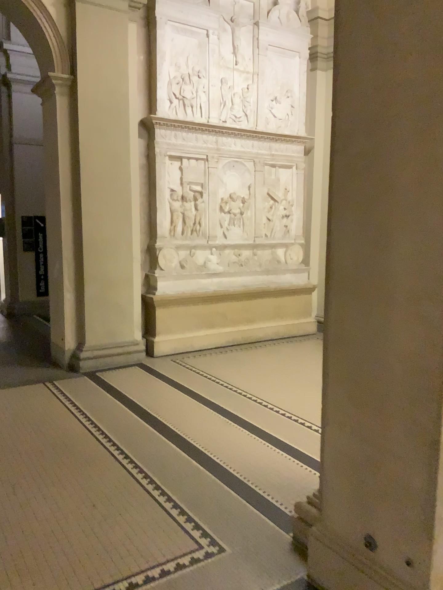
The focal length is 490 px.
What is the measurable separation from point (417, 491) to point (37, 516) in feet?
6.52

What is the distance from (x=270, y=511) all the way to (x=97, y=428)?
1652 millimetres

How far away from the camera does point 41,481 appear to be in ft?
9.93

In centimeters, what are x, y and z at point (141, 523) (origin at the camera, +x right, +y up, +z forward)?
(-42, -125, 262)

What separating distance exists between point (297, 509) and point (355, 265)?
1.31m

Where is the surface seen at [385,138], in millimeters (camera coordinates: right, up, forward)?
(602, 550, 1802)

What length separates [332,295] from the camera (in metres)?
2.07

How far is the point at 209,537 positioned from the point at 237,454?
941 millimetres

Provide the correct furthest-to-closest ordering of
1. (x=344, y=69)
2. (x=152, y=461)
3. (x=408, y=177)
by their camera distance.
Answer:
(x=152, y=461) > (x=344, y=69) > (x=408, y=177)

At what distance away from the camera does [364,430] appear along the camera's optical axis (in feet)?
6.45

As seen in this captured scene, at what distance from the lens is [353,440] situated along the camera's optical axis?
2.02m

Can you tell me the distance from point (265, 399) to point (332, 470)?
245 centimetres

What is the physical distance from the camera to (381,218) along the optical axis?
1840mm

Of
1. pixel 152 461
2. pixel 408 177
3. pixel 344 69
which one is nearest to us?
pixel 408 177

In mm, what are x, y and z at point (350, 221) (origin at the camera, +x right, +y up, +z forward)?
(522, 270, 1975)

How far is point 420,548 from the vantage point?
1788 mm

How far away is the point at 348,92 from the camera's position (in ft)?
6.37

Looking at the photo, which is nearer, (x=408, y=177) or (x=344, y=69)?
(x=408, y=177)

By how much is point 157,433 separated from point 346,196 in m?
2.51

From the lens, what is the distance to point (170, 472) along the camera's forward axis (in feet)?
10.4

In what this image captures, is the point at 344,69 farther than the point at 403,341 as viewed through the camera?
Yes

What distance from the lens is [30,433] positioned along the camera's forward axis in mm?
3736
